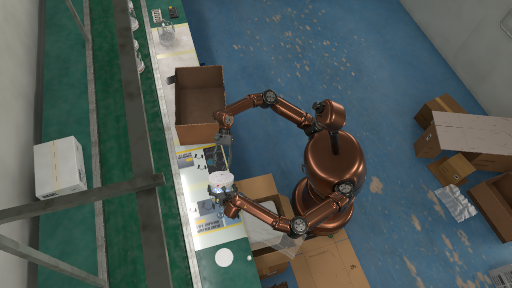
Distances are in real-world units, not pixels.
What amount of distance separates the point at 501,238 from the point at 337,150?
78.85 inches

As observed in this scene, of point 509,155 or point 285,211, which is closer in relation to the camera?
point 285,211

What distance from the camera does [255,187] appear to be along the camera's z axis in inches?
93.94

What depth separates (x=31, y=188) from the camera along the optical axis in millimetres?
2328

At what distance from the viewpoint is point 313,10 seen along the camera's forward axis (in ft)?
14.002

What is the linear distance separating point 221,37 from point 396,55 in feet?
6.849

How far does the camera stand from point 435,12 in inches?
153.99

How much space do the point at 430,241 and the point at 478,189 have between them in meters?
0.634

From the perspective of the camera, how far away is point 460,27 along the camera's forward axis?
3626 millimetres

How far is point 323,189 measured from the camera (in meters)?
2.055

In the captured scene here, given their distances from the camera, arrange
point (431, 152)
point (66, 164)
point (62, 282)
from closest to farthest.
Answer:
point (62, 282) < point (66, 164) < point (431, 152)

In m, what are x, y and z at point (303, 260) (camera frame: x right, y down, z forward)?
(0.383, 0.939, 2.667)

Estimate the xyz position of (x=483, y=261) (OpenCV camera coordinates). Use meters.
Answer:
(1.885, 0.974, 2.742)

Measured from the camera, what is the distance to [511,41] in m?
3.120

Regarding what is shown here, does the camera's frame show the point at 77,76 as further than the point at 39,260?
Yes

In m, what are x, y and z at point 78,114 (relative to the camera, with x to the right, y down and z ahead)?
(-1.282, -0.213, 2.390)

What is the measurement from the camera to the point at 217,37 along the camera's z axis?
3929 millimetres

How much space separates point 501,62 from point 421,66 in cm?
77.5

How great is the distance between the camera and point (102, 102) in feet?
8.050

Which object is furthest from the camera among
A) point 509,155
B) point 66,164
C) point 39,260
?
point 509,155

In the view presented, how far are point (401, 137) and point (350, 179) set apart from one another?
168.6 centimetres

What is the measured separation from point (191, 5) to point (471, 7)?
3172 mm

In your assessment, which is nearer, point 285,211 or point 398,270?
point 285,211
